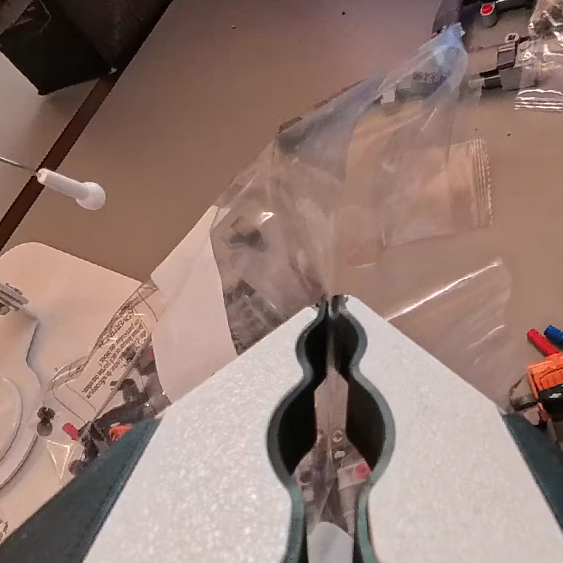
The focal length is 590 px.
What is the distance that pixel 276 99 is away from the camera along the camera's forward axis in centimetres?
38.5

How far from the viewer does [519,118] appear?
0.985 ft

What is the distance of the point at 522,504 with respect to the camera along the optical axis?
0.238 ft

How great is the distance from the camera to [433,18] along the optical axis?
0.363 meters

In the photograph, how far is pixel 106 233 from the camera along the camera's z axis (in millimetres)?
387
